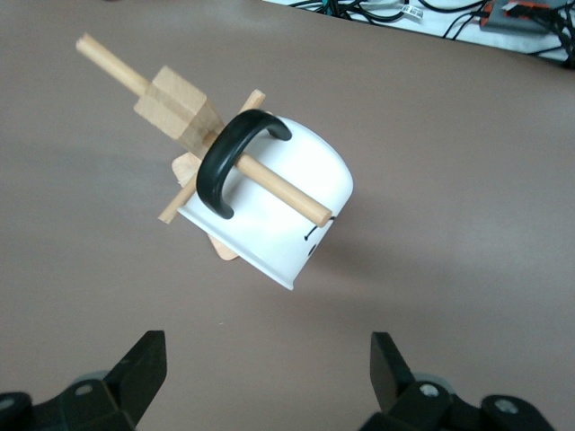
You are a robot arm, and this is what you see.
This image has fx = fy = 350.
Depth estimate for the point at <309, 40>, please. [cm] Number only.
50.1
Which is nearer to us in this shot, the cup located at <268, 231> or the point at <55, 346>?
cup located at <268, 231>
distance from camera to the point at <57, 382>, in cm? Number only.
48.7
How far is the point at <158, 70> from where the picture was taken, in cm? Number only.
49.8
